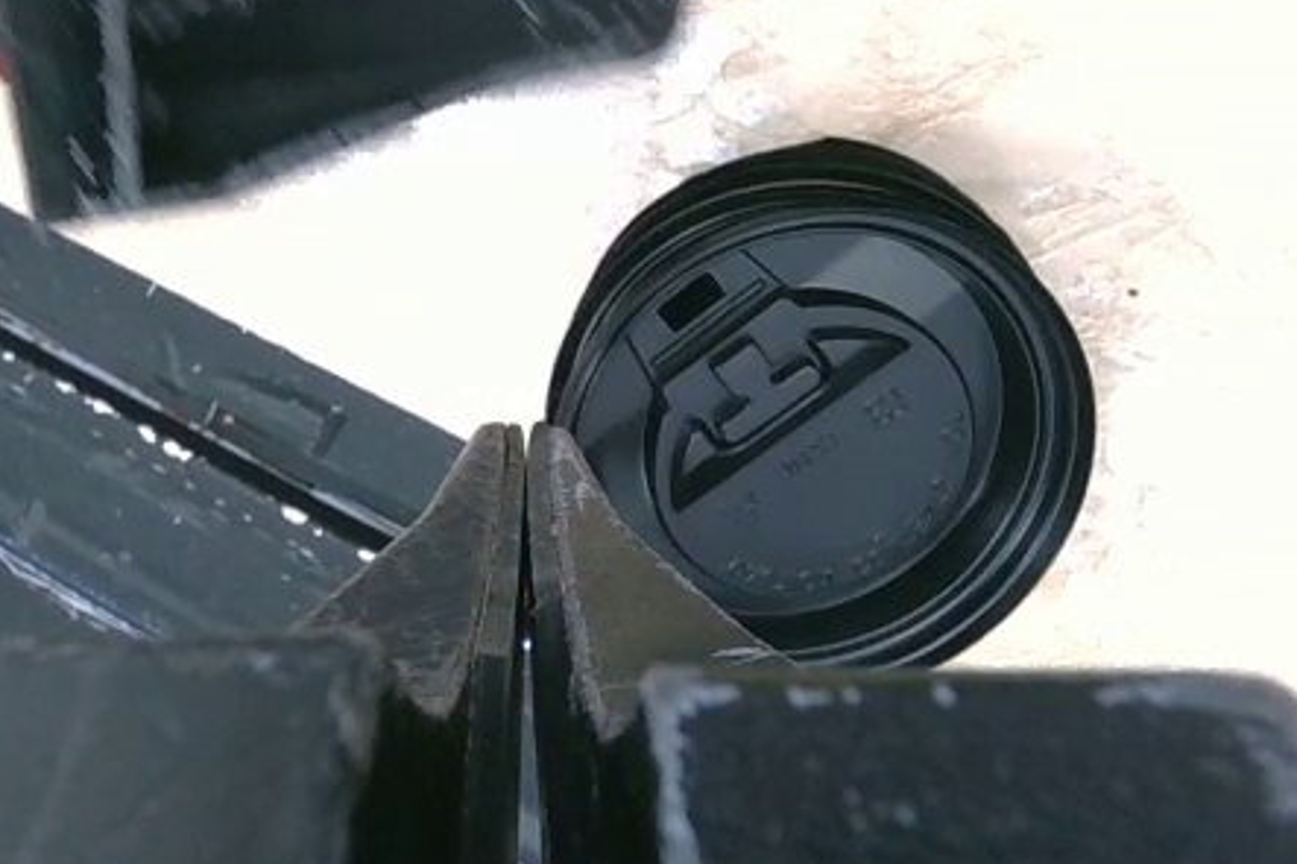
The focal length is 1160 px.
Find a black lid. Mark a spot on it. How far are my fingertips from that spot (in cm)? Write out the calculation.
Where the fingertips would meet: at (527, 449), depth: about 14.9 cm
Black lid: at (824, 388), depth: about 19.2 cm
Ahead = object depth - fingertip depth = 19.2 - 14.9 = 4.3 cm
Right of the fingertips: about 4.9 cm
Down from the fingertips: about -0.5 cm
Total distance = sqrt(ahead^2 + right^2 + down^2) = sqrt(4.3^2 + 4.9^2 + (-0.5)^2) = 6.5 cm
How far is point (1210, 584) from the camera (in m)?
0.236
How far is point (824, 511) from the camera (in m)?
0.194
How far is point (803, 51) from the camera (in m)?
0.242
